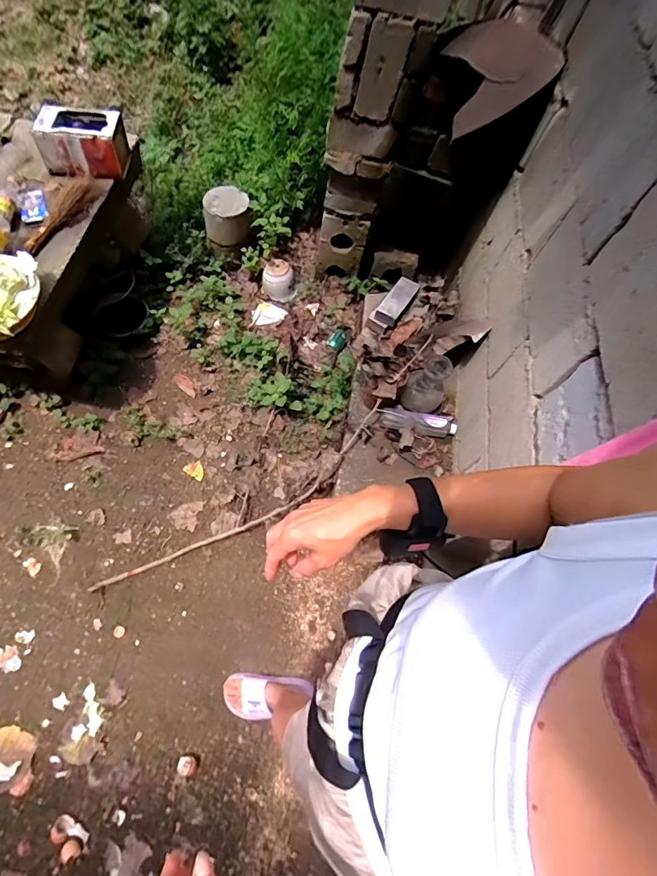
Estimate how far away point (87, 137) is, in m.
1.43
